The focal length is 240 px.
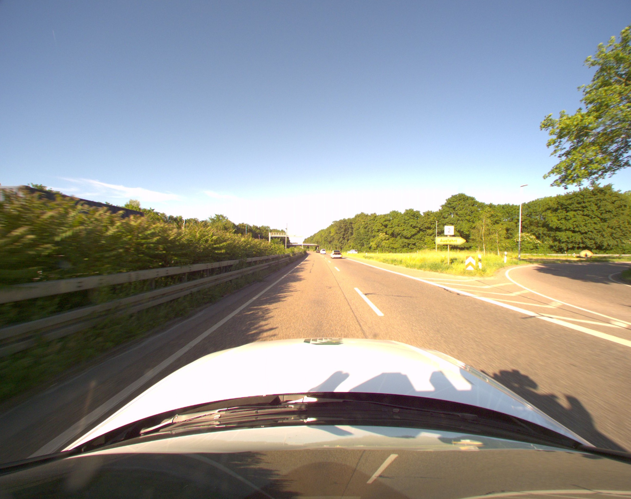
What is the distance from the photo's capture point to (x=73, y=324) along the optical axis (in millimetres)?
3280

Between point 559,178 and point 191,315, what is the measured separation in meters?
22.0

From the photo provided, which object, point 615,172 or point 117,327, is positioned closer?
point 117,327

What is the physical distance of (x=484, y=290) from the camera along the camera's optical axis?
28.5 ft

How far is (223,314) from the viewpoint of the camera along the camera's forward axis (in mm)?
5803

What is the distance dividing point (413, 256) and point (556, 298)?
19.5 metres

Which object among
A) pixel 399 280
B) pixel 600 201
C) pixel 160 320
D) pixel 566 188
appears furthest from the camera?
pixel 600 201

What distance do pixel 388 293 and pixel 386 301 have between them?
1.15m

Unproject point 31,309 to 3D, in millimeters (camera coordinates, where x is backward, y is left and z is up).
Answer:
(-2741, 3350, -699)

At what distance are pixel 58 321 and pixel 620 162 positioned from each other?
2699cm

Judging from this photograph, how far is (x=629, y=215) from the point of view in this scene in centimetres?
4953

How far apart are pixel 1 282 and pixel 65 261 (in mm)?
878

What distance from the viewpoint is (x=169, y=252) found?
19.2 ft

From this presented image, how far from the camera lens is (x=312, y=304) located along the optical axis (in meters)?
6.80

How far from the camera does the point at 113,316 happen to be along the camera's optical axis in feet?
12.6

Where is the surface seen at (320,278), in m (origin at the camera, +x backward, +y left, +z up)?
(-12.82, -0.06, -1.63)

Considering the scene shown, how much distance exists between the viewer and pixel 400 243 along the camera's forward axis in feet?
254

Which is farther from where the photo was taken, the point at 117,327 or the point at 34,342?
the point at 117,327

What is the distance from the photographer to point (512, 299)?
7111mm

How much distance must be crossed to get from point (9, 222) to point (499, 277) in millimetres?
16718

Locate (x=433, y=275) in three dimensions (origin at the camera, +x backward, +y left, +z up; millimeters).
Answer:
(-13414, -6446, -1551)

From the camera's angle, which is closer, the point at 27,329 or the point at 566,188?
the point at 27,329

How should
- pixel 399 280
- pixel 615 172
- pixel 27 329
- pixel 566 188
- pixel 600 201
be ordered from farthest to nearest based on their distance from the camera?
pixel 600 201, pixel 615 172, pixel 566 188, pixel 399 280, pixel 27 329
